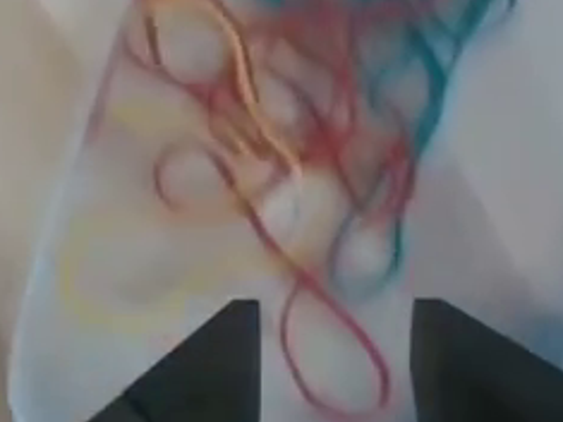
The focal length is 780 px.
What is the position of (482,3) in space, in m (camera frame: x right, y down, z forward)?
(0.068, -0.070, 0.263)

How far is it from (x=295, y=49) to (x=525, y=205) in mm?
111

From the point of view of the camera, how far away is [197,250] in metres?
0.246

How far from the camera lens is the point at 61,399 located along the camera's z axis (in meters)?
0.241

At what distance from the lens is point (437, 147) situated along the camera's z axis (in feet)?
0.886

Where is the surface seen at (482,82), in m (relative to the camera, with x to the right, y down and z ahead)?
(0.070, -0.045, 0.271)

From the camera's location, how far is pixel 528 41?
0.900 ft

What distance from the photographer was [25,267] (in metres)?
0.227

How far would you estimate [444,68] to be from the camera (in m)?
0.264

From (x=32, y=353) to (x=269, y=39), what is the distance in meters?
0.119

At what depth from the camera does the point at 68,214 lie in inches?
8.96

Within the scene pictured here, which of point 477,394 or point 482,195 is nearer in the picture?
point 477,394

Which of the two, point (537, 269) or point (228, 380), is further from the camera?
point (537, 269)

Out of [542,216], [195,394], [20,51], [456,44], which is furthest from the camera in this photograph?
[542,216]

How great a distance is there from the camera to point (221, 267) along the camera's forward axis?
25.0 cm

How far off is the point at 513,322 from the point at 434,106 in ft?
0.310

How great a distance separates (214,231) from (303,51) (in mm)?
63

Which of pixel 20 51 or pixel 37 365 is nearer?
pixel 20 51

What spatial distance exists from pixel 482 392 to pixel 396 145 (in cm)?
18.9

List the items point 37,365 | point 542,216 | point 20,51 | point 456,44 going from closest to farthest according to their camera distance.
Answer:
point 20,51
point 37,365
point 456,44
point 542,216

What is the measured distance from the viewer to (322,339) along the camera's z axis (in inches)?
10.67

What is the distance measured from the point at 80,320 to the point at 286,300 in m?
0.068

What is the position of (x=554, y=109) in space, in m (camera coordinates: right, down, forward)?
(0.100, -0.037, 0.286)
